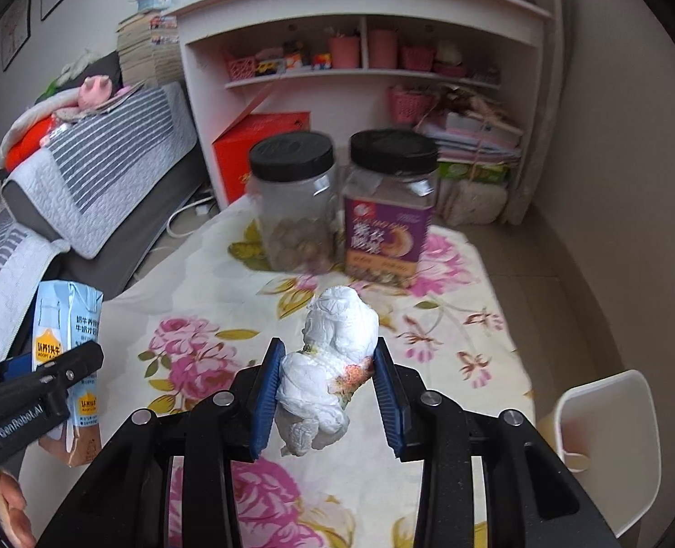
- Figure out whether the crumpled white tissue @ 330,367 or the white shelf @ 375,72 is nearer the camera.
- the crumpled white tissue
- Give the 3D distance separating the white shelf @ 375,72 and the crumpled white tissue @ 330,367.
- 96.6 cm
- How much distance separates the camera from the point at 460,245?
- 39.5 cm
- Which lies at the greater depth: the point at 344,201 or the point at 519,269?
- the point at 519,269
